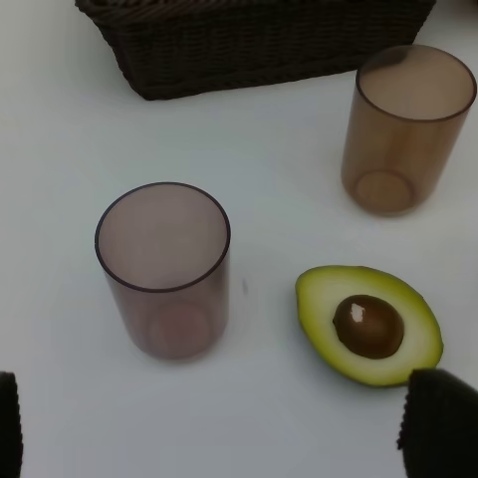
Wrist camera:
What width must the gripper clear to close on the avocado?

76 mm

